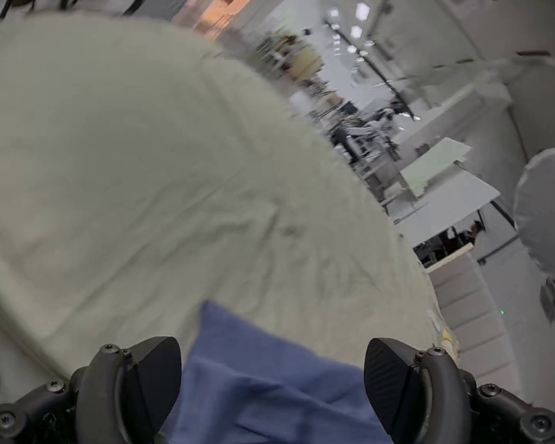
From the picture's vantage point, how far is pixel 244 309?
7.34 inches

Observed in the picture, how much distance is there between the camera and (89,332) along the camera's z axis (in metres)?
0.091

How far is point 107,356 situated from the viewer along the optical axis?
57mm

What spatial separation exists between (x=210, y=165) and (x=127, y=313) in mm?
200

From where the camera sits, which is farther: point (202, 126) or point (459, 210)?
point (459, 210)

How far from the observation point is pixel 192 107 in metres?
0.321

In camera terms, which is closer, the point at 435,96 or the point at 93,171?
the point at 93,171

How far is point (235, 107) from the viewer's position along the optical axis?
0.436 meters

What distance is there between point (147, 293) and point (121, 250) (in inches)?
1.47

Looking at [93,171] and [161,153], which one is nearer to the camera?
[93,171]

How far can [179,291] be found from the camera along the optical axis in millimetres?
154

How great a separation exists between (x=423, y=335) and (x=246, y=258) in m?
0.703

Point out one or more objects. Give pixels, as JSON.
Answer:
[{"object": "shirt", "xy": [263, 405]}]

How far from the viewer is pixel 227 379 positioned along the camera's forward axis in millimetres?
133

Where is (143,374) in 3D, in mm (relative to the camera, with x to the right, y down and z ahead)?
(-51, 57, 62)

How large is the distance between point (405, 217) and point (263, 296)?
3.945 meters

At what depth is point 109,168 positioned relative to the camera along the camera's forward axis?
0.163 metres

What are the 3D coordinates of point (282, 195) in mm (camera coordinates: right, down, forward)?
(7, -42, 354)
